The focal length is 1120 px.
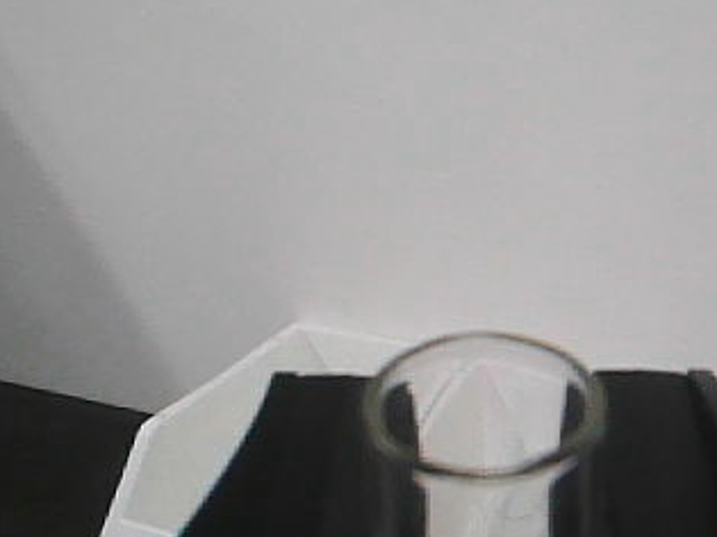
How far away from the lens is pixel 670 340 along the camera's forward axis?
783mm

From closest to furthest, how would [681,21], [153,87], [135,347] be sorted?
[681,21]
[153,87]
[135,347]

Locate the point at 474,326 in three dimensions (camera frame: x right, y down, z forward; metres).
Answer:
(0.089, 0.045, 0.863)

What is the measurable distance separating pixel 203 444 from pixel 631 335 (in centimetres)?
31.6

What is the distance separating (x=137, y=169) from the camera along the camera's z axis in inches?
38.80

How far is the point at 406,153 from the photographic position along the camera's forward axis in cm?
84.3

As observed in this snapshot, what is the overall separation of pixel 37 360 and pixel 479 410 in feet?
3.489

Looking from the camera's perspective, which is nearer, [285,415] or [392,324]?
[285,415]

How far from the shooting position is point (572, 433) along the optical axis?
10.3cm

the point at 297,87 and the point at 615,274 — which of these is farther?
the point at 297,87

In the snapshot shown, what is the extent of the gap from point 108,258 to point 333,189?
10.07 inches

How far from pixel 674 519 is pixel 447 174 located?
0.745m

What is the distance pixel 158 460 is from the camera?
80.5 cm

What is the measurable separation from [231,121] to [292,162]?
0.064m

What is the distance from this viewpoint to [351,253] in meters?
0.900

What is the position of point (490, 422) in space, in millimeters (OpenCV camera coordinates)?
(14, 16, 117)

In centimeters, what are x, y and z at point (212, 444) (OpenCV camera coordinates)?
(-10.3, 12.6, 84.8)

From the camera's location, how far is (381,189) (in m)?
0.866

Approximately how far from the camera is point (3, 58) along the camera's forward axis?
102.1cm

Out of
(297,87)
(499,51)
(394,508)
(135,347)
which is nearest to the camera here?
(394,508)

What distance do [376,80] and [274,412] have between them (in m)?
0.739

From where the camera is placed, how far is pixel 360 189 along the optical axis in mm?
876
